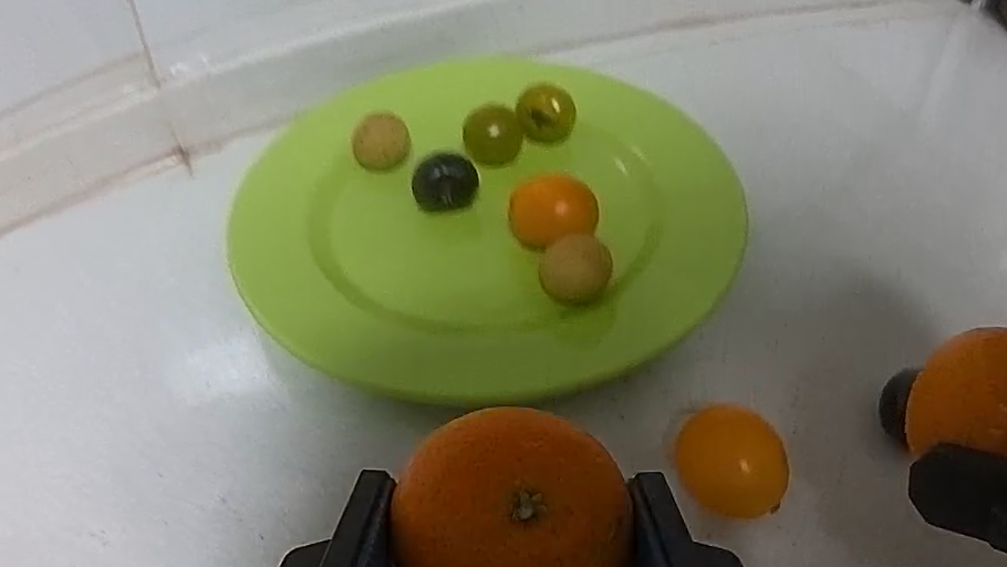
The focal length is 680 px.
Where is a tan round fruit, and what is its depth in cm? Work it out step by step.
Location: (575, 267)
Opposite edges: (539, 269), (612, 269)
Size in the image = 612 - 539 = 73 px
Actual size ~ 2.6 cm
Depth = focal length * actual size / size in the image = 680 * 2.6 / 73 = 24.2 cm
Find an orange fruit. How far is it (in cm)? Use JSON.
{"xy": [508, 512], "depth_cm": 9.7}
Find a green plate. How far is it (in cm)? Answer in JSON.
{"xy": [404, 301], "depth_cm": 25.5}
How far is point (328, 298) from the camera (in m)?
0.247
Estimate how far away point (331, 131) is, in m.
0.315
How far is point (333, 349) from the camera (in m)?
0.226
